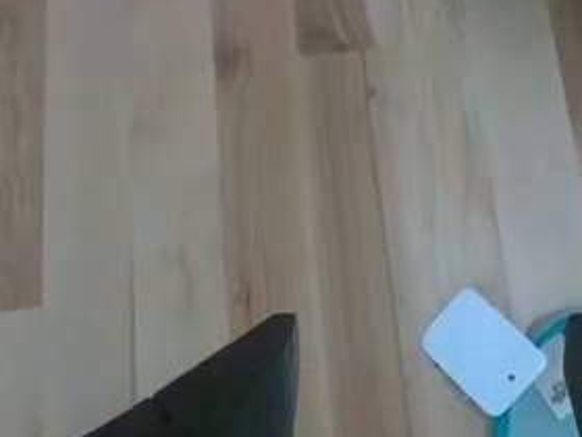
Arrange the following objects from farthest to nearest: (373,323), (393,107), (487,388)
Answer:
(393,107)
(373,323)
(487,388)

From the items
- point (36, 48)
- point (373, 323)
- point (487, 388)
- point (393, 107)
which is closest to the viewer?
point (487, 388)

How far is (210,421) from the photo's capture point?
70 mm

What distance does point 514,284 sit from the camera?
0.31 m

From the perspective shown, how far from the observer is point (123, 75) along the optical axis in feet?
1.18

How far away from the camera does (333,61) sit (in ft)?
1.14

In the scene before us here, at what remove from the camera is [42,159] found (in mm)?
351

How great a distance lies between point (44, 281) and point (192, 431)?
0.942 feet

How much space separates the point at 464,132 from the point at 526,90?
3.9cm

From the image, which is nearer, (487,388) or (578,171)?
(487,388)

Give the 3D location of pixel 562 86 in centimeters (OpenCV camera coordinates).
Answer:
(13.7, -6.7, 32.8)

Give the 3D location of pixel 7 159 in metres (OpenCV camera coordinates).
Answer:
(-0.140, -0.029, 0.354)

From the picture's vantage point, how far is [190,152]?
1.126ft

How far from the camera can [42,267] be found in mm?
337

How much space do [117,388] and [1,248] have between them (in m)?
0.09

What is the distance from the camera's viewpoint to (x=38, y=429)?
1.041 ft

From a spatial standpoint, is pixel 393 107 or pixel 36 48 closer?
pixel 393 107

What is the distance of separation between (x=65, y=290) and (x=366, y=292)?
14.2cm

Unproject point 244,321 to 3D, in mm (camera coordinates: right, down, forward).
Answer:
(-21, 48, 318)

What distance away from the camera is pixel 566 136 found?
32.2cm

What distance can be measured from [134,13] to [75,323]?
0.16 meters

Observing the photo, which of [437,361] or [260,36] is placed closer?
[437,361]

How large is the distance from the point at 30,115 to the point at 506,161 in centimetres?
24.0
